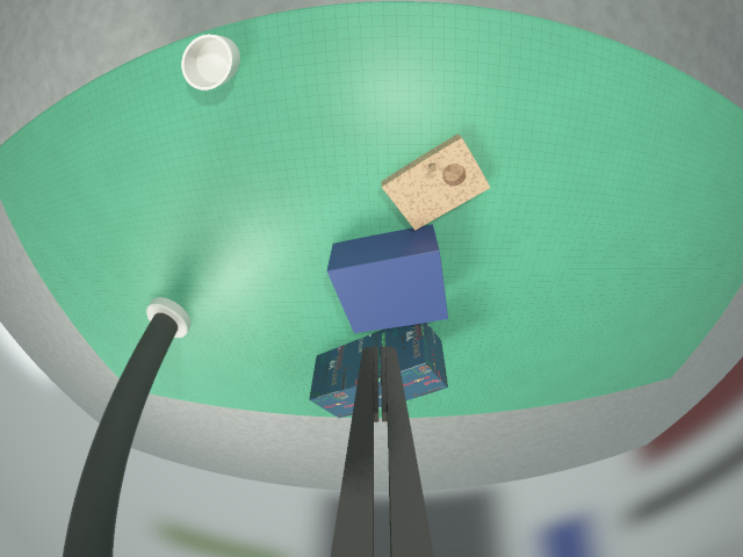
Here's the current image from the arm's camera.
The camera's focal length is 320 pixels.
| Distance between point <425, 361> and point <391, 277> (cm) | 13.2 |
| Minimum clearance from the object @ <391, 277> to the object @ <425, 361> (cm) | 4.0 |
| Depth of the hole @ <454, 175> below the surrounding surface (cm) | 1.5 |
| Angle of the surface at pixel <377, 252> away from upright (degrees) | 0 |
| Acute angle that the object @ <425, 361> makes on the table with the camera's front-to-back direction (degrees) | 54 |
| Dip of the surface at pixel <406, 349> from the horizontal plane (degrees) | 90 |
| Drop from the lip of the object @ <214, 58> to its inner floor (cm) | 2.3 |
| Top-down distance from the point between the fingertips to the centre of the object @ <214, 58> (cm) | 19.9 |
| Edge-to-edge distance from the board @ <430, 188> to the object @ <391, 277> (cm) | 0.6 |
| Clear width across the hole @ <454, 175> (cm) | 2.6 |
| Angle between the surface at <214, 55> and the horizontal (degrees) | 0 |
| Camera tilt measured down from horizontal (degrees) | 50 |
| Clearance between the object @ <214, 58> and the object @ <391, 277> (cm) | 23.1 |
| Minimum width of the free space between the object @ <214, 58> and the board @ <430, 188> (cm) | 19.9 |
